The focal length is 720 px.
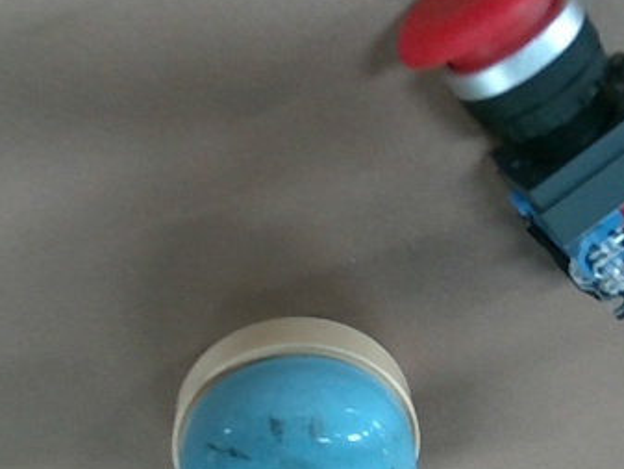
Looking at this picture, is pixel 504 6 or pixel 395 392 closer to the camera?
pixel 504 6

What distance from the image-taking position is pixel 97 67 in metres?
0.156

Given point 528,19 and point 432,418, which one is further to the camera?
point 432,418

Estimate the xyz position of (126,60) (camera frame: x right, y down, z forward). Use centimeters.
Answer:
(-4.0, -3.8, 15.6)

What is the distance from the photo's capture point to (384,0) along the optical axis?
0.154 m

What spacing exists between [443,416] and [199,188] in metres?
0.091

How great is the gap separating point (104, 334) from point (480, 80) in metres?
0.111

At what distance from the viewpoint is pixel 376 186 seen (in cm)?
17.0

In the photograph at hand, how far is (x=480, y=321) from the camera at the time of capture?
0.185 m

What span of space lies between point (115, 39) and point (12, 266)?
6.1cm

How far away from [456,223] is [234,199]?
0.054 meters

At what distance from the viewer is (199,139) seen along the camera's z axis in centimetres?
16.3

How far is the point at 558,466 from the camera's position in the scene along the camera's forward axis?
0.203 metres

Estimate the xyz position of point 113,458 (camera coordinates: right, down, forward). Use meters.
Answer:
(-0.054, 0.062, 0.195)

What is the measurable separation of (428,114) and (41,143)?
8.8 cm

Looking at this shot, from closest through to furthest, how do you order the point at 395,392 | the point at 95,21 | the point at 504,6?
the point at 504,6, the point at 95,21, the point at 395,392

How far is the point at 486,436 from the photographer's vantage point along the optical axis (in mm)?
198

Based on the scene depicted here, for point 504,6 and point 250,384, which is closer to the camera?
point 504,6

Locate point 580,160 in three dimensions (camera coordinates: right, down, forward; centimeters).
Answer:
(5.3, -1.4, 14.0)

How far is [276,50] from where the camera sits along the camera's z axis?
157mm

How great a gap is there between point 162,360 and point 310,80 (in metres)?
0.081

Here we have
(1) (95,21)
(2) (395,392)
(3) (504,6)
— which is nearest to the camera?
(3) (504,6)

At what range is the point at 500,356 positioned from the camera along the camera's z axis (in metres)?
0.189
